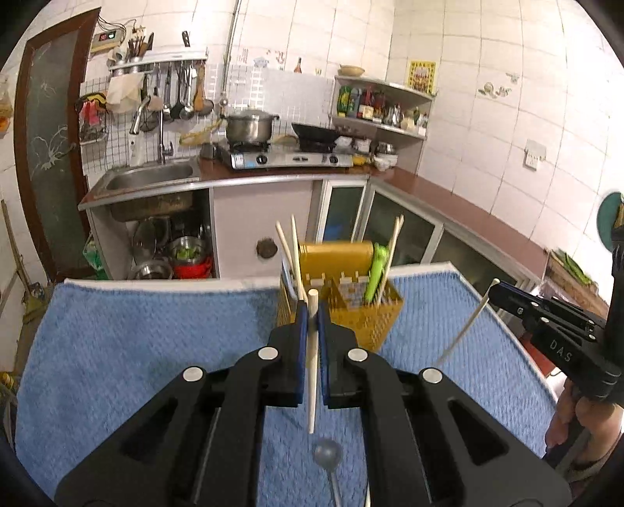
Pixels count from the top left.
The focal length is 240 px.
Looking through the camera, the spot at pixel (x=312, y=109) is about 1.56 m away.
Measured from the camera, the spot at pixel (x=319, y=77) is 1.43 m away.
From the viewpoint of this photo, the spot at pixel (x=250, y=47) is 1.08 m away.
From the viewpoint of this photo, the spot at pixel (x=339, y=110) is 1.61 m away.
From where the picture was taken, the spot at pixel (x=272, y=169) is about 1.12 m away.
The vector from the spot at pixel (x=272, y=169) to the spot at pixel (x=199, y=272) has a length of 0.65 m.
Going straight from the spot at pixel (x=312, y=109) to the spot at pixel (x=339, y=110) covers 0.22 m.
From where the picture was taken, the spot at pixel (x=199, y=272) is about 1.18 m away.
